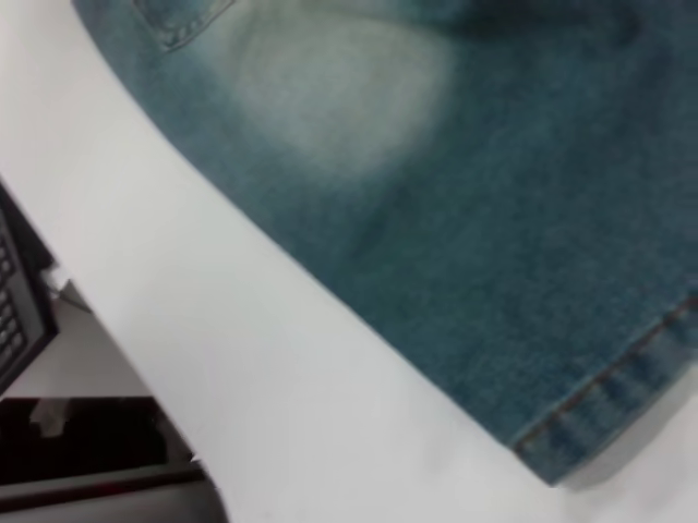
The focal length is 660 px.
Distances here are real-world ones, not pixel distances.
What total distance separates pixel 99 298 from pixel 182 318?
0.202ft

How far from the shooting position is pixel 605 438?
8.14 inches

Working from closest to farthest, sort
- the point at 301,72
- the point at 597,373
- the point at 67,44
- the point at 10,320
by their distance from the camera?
the point at 597,373 → the point at 301,72 → the point at 67,44 → the point at 10,320

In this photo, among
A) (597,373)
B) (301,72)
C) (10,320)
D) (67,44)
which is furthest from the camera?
(10,320)

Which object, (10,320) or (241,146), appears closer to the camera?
(241,146)

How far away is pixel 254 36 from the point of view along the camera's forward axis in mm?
313

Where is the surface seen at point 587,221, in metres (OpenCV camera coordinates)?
(0.077, -0.014, 0.222)

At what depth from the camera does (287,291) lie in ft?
0.929

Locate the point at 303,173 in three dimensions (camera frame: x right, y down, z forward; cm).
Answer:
(-2.3, -3.9, 28.7)

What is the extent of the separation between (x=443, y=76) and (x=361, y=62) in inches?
1.58

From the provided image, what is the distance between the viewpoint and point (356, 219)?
0.270 metres

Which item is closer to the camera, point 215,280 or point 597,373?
point 597,373

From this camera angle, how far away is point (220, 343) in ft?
0.979

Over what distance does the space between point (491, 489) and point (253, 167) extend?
0.561 feet

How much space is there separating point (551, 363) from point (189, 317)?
170mm

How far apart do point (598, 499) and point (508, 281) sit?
0.246ft

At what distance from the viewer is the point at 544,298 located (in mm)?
225

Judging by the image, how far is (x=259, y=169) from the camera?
0.987 ft

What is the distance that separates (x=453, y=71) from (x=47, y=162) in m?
0.252

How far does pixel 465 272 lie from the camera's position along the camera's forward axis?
0.792 feet

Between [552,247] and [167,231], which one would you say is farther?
[167,231]

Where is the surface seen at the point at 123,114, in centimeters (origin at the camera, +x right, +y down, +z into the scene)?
(-12.4, -8.0, 35.7)

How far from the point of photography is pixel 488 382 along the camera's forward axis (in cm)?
22.8
